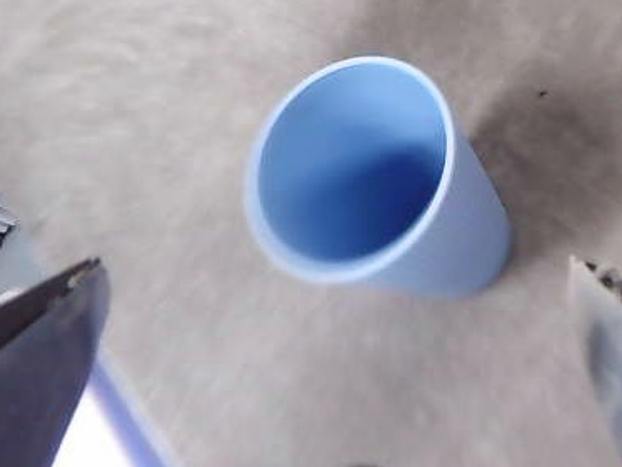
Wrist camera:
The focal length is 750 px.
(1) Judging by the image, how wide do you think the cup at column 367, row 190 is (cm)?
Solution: The cup at column 367, row 190 has a width of 9.3 centimeters.
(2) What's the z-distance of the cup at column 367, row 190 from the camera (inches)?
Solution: From where the picture was taken, the cup at column 367, row 190 is about 13.3 inches away.
